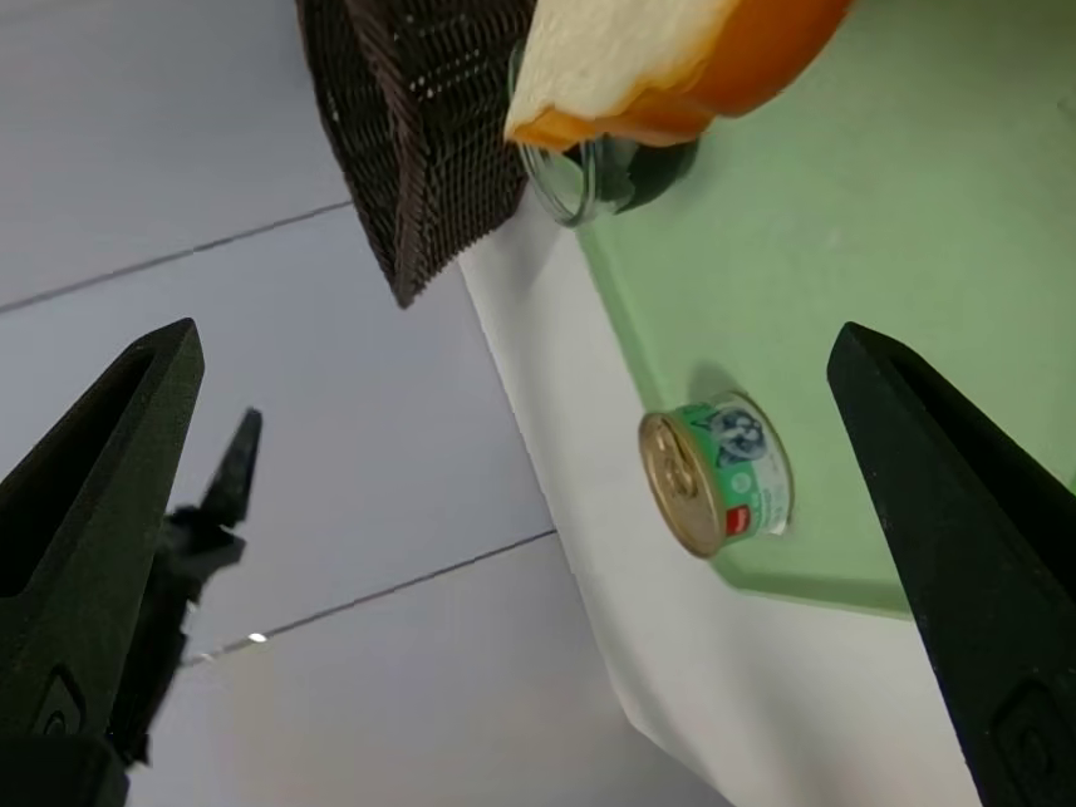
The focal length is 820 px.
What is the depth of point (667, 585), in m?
0.531
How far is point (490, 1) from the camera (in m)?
0.381
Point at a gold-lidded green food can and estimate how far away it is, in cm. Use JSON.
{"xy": [716, 466], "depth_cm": 31.8}
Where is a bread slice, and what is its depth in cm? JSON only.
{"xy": [688, 16], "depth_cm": 13.7}
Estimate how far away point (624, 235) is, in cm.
40.4
